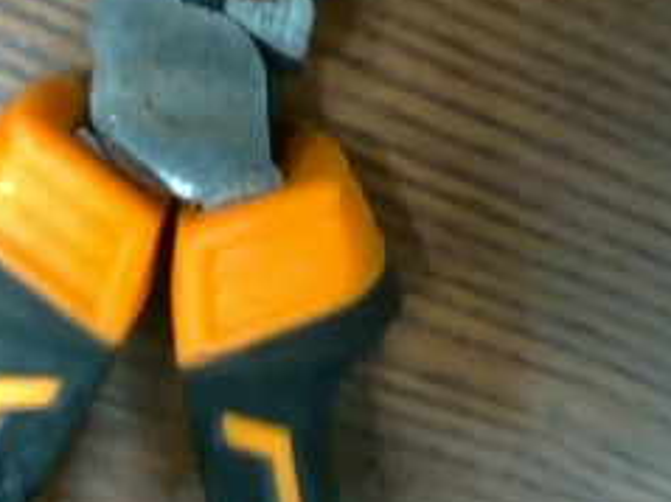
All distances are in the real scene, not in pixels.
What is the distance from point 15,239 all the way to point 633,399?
7.1cm

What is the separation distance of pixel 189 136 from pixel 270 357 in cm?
2.0

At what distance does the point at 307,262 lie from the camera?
7.8 centimetres

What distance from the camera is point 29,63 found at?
9.0 centimetres

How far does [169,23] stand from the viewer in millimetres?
73

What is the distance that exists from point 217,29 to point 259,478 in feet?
0.134

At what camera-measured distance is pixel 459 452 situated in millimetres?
110

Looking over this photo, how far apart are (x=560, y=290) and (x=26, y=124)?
0.191ft

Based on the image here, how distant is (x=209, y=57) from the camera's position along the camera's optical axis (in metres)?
0.074

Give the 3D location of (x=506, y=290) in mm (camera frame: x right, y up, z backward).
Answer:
(19, -4, -101)

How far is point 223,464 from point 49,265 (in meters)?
0.024

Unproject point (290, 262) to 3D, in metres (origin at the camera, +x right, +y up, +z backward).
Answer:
(-0.004, -0.001, -0.078)

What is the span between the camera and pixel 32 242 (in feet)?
0.250

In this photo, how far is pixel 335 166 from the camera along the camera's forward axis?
0.080 meters

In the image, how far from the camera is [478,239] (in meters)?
0.098

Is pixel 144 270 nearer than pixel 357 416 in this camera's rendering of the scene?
Yes

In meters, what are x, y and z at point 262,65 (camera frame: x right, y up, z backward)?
(-0.006, 0.015, -0.075)

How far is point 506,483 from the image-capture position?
0.112m

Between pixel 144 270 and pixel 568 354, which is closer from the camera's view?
pixel 144 270

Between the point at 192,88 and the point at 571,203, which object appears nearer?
the point at 192,88

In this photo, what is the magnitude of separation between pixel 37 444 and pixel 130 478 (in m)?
0.026
